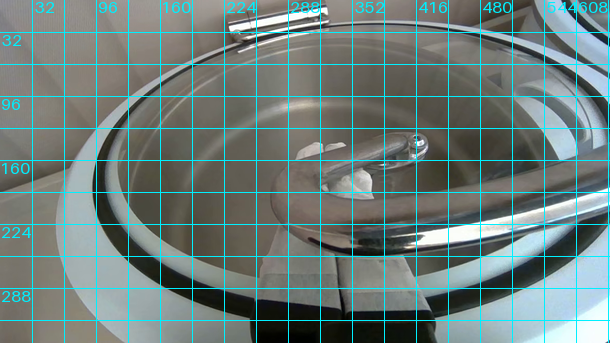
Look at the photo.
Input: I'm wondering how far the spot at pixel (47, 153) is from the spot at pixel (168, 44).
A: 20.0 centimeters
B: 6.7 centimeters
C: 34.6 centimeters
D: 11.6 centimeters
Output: A
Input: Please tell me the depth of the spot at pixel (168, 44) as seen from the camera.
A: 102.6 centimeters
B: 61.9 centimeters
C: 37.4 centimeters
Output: C
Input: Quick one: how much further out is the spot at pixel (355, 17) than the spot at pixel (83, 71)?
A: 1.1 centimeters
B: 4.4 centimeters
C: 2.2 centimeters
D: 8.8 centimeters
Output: D
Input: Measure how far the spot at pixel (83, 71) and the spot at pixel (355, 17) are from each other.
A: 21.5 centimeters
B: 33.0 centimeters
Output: B
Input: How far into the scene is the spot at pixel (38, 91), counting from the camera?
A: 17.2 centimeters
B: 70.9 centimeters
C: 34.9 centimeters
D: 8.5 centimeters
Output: C
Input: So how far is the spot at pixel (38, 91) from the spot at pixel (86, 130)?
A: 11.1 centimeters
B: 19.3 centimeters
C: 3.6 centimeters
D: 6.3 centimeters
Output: D
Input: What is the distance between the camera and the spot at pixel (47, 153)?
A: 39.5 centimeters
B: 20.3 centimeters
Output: A
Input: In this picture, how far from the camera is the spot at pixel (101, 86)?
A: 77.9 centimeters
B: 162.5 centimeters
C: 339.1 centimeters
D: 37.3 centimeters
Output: D
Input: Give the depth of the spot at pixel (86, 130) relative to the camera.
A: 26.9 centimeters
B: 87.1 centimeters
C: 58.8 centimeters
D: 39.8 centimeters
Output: D
